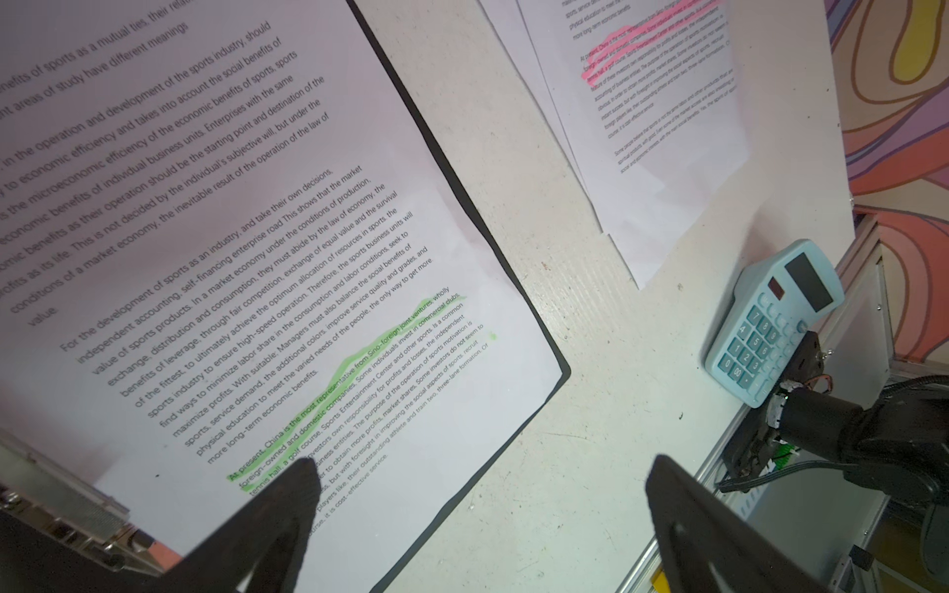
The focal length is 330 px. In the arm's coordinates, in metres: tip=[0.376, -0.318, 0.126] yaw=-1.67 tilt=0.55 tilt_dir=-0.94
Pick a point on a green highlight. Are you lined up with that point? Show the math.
Green highlight: at (354, 363)
Spot straight below the gripper: (393, 365)
Offset right in the image ≈ -0.021 m
Offset up in the image ≈ 0.004 m
Image right, in the arm's axes = (cos(yaw), sin(yaw)) = (cos(-1.67), sin(-1.67)) = (-0.099, -0.995)
Image up, in the arm's axes = (-sin(yaw), cos(yaw)) = (0.995, -0.099)
Move = offset right · image right + offset up · image up = -0.021 · (-0.099, -0.995) + 0.004 · (0.995, -0.099) = (0.006, 0.020) m
Goal = tip + move = (0.376, -0.318) + (0.006, 0.020) = (0.382, -0.298) m
Distance to move = √(0.006² + 0.020²) = 0.021 m
Lined up (within 0.02 m)? 0.021 ≥ 0.02, so no
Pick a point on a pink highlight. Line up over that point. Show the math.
Pink highlight: at (611, 46)
Spot straight below the gripper: (393, 365)
Offset right in the image ≈ 0.155 m
Offset up in the image ≈ 0.195 m
Image right, in the arm's axes = (cos(yaw), sin(yaw)) = (cos(-1.67), sin(-1.67)) = (-0.099, -0.995)
Image up, in the arm's axes = (-sin(yaw), cos(yaw)) = (0.995, -0.099)
Move = offset right · image right + offset up · image up = 0.155 · (-0.099, -0.995) + 0.195 · (0.995, -0.099) = (0.179, -0.174) m
Goal = tip + move = (0.376, -0.318) + (0.179, -0.174) = (0.555, -0.492) m
Distance to move = √(0.179² + (-0.174)²) = 0.250 m
Lined up to begin with (within 0.02 m)? 0.250 ≥ 0.02, so no
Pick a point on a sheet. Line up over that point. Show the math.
Sheet: at (637, 68)
Spot straight below the gripper: (393, 365)
Offset right in the image ≈ 0.183 m
Offset up in the image ≈ 0.188 m
Image right, in the arm's axes = (cos(yaw), sin(yaw)) = (cos(-1.67), sin(-1.67)) = (-0.099, -0.995)
Image up, in the arm's axes = (-sin(yaw), cos(yaw)) = (0.995, -0.099)
Move = offset right · image right + offset up · image up = 0.183 · (-0.099, -0.995) + 0.188 · (0.995, -0.099) = (0.169, -0.201) m
Goal = tip + move = (0.376, -0.318) + (0.169, -0.201) = (0.545, -0.519) m
Distance to move = √(0.169² + (-0.201)²) = 0.263 m
Lined up to begin with (within 0.02 m)? 0.263 ≥ 0.02, so no
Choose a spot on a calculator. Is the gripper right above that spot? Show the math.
Calculator: at (789, 289)
Spot straight below the gripper: (393, 365)
Offset right in the image ≈ 0.385 m
Offset up in the image ≈ 0.027 m
Image right, in the arm's axes = (cos(yaw), sin(yaw)) = (cos(-1.67), sin(-1.67)) = (-0.099, -0.995)
Image up, in the arm's axes = (-sin(yaw), cos(yaw)) = (0.995, -0.099)
Move = offset right · image right + offset up · image up = 0.385 · (-0.099, -0.995) + 0.027 · (0.995, -0.099) = (-0.011, -0.386) m
Goal = tip + move = (0.376, -0.318) + (-0.011, -0.386) = (0.365, -0.704) m
Distance to move = √((-0.011)² + (-0.386)²) = 0.386 m
Lined up (within 0.02 m)? 0.386 ≥ 0.02, so no
